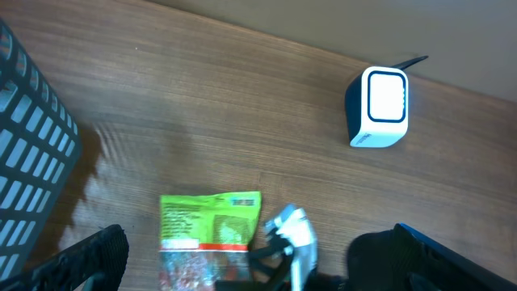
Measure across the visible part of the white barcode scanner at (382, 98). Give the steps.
True size ~ 10.4 cm
Opposite edges: (347, 89), (408, 106)
Size in pixels = sqrt((408 - 347)**2 + (106 - 89)**2) = 63 px
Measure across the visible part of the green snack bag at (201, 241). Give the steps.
True size ~ 11.9 cm
Opposite edges: (160, 241), (249, 241)
Size in pixels = 249 - 160 = 89 px
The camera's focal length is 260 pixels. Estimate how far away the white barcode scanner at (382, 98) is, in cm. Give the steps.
Distance = focal length * true size / size in pixels = 260 * 10.4 / 63 = 42.9 cm
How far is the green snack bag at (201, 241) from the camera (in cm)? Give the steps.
Distance = focal length * true size / size in pixels = 260 * 11.9 / 89 = 34.8 cm
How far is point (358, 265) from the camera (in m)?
0.20
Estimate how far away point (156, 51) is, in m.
0.47
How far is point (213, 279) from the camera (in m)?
0.34
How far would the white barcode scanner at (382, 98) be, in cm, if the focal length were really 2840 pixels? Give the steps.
Distance = focal length * true size / size in pixels = 2840 * 10.4 / 63 = 468.8 cm
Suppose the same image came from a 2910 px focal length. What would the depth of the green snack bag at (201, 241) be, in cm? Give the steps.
Distance = focal length * true size / size in pixels = 2910 * 11.9 / 89 = 389.1 cm
